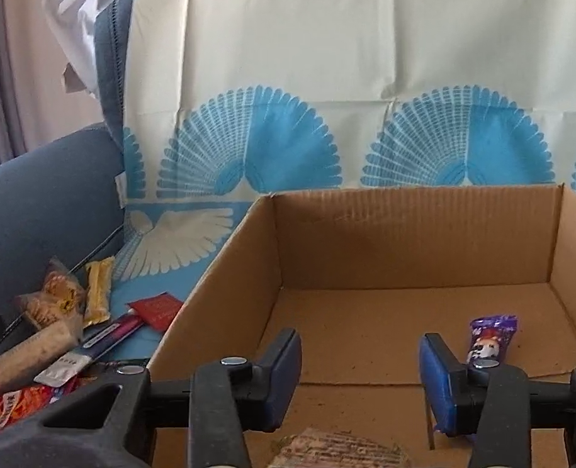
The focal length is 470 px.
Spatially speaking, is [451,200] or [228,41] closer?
[451,200]

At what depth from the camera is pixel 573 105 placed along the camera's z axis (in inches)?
21.94

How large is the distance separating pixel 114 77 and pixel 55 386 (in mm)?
511

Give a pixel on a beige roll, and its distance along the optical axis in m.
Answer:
[26, 358], 0.395 m

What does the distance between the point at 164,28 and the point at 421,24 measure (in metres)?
0.387

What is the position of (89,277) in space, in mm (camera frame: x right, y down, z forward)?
(-245, 53, 540)

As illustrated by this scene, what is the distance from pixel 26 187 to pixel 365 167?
44.5 centimetres

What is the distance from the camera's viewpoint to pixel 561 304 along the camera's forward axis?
0.371m

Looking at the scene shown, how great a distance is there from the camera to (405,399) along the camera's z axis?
315 millimetres

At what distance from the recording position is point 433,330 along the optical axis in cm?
37.7

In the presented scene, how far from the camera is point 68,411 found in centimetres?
7.7

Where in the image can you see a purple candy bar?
(491, 339)

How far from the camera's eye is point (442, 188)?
0.392 meters

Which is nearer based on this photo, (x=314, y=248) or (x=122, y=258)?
(x=314, y=248)

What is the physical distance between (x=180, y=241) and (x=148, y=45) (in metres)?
0.311

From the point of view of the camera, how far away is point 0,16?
35.14 inches

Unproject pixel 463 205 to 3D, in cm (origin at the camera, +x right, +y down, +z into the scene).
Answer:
(15.3, -2.5, 39.3)

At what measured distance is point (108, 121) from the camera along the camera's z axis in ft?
2.303

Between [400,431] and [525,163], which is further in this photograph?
[525,163]

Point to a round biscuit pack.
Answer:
(340, 452)

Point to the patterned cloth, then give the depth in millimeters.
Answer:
(429,62), 593 millimeters
